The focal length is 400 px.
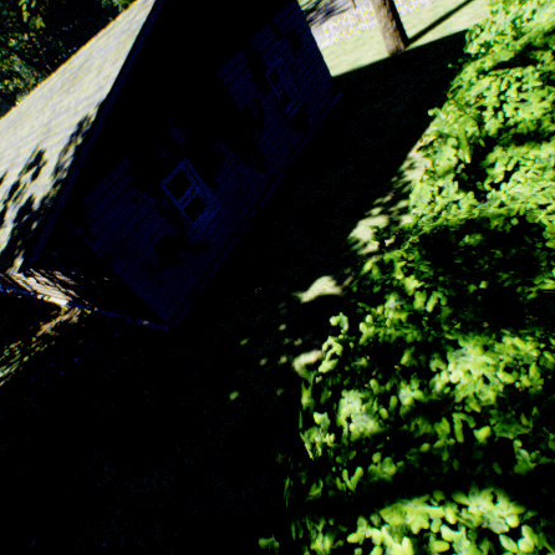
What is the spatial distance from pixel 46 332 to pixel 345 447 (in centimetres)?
1425

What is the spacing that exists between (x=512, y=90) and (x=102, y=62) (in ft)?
26.2

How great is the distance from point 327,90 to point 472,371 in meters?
12.3

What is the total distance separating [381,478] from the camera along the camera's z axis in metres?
2.82

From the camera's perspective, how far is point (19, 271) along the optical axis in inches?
240

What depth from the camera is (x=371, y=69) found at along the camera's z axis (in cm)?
1683

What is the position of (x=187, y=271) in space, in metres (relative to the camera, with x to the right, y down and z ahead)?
(-2.16, -0.16, 9.34)

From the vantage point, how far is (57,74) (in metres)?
11.7

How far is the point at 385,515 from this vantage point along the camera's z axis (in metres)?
2.85

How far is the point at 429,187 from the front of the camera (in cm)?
478

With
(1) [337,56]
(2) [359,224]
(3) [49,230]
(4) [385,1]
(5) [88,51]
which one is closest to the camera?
(3) [49,230]

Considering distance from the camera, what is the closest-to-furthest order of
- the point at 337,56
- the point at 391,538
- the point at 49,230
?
the point at 391,538, the point at 49,230, the point at 337,56

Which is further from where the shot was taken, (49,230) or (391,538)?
(49,230)

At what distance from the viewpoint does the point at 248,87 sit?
10491 mm

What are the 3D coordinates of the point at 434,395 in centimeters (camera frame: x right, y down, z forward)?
(122, 90, 335)

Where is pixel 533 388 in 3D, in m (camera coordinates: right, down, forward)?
(1.84, 0.79, 3.17)

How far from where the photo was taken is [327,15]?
2870cm

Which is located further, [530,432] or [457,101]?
[457,101]

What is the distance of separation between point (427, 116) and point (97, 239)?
28.1 feet

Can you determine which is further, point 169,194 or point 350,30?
point 350,30

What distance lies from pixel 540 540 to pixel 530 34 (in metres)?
6.61

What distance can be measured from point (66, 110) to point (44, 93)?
4546 mm

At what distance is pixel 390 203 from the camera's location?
8.59 meters
